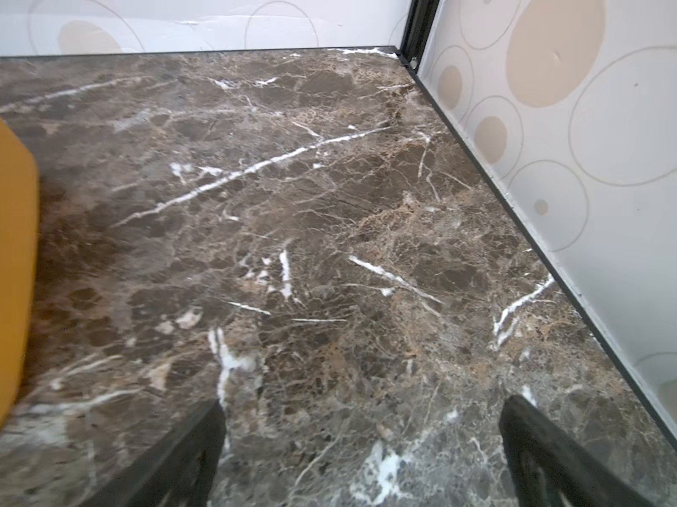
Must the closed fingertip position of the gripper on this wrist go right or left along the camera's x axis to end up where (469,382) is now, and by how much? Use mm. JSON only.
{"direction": "right", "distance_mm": 89}

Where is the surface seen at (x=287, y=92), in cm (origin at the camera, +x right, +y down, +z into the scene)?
(-5.8, -17.8, 34.0)

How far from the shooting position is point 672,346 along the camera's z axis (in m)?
0.226

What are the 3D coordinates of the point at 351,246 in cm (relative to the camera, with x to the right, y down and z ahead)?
(1.3, -0.6, 24.7)

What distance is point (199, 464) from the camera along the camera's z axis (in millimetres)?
86

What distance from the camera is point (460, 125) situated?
1.338ft

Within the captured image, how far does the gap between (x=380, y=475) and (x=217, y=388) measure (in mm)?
112

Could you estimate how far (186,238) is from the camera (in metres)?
0.236

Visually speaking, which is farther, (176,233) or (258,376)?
(176,233)

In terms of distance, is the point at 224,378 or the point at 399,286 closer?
the point at 224,378

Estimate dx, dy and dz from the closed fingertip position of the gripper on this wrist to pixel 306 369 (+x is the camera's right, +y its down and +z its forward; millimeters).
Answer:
(-29, 24, 103)

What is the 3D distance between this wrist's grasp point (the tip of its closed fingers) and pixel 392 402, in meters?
0.111

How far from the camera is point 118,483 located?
67 millimetres

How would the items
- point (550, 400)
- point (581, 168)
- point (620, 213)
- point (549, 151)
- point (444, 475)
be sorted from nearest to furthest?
point (444, 475) → point (550, 400) → point (620, 213) → point (581, 168) → point (549, 151)

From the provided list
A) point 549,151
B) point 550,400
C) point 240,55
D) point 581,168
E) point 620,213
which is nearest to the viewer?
point 550,400

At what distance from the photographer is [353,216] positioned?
0.863 ft

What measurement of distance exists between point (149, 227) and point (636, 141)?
41.4cm

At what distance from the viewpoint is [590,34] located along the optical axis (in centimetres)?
24.1

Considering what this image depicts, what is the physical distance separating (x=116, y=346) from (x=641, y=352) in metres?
0.436

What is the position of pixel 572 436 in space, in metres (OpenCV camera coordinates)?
(0.167, 0.122, 0.188)

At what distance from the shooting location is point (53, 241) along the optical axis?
223 mm

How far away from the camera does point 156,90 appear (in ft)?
1.037

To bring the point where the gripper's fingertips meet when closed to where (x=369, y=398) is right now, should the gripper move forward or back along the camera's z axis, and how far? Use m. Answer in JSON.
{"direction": "forward", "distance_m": 0.098}

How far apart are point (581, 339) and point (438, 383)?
0.137m

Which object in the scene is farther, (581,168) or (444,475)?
(581,168)

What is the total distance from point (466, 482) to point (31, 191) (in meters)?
0.341

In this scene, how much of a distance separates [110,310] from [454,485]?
24.6 centimetres
